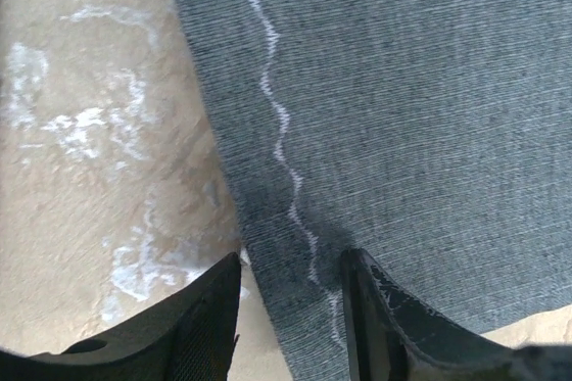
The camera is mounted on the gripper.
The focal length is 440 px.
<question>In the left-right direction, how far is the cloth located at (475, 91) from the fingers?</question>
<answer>Right 5.8cm.</answer>
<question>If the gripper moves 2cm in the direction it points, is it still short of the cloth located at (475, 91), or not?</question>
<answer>Yep.</answer>
